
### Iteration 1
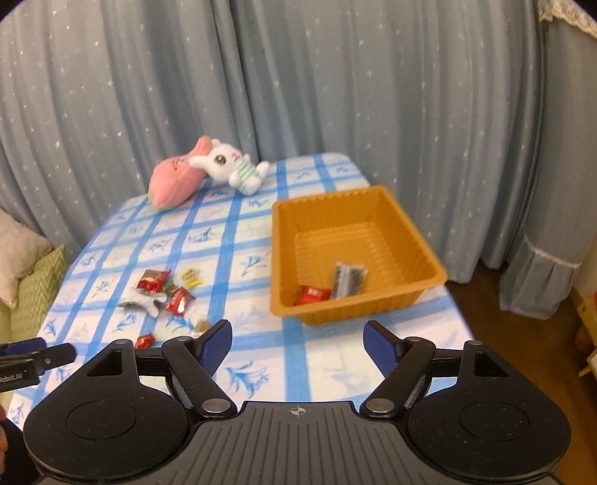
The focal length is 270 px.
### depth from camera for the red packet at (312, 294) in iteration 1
about 36.6 cm


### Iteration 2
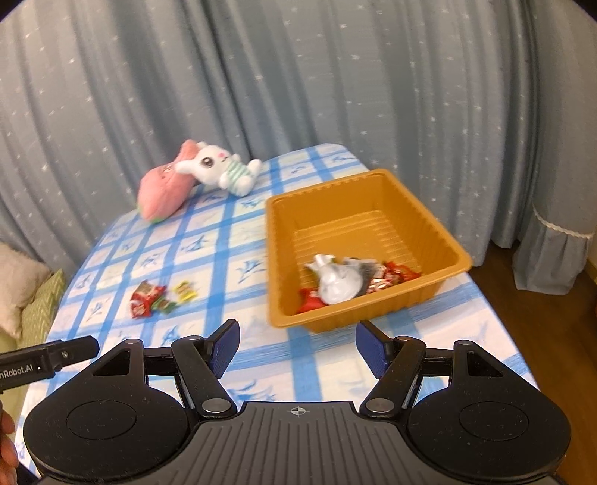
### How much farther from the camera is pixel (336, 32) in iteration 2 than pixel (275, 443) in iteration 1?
58.7 cm


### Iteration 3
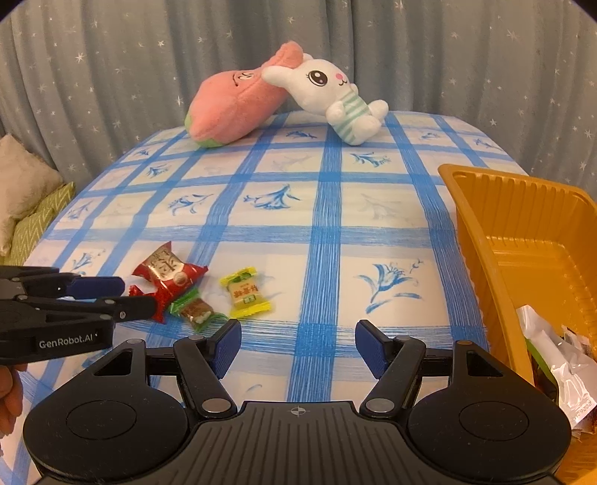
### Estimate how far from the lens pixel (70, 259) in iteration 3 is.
about 28.4 cm


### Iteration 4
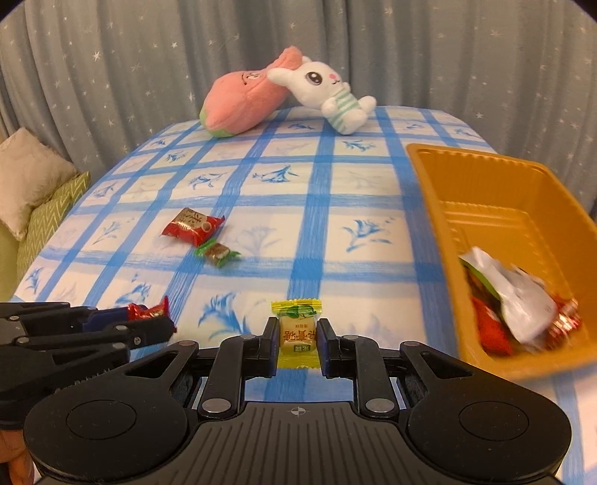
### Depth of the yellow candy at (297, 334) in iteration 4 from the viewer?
about 13.5 cm

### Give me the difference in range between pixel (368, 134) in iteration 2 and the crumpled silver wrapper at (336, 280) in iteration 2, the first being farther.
about 52.8 cm

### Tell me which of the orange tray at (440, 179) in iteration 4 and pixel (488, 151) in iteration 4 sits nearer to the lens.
the orange tray at (440, 179) in iteration 4

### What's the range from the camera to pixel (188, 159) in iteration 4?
about 47.3 cm

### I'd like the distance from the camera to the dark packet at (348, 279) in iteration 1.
about 38.6 cm

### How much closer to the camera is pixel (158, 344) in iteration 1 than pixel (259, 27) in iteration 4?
20.4 cm

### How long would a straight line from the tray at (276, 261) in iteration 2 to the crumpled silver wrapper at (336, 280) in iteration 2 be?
about 7.4 cm

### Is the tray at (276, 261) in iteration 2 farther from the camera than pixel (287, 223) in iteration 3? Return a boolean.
true

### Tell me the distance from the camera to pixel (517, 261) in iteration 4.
about 23.2 cm

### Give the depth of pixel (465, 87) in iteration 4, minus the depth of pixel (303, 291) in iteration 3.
34.1 cm

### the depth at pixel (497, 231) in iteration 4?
about 26.4 cm

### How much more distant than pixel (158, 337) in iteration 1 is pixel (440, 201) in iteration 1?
about 72.5 cm

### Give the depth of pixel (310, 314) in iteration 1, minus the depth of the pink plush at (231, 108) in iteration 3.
-5.0 cm

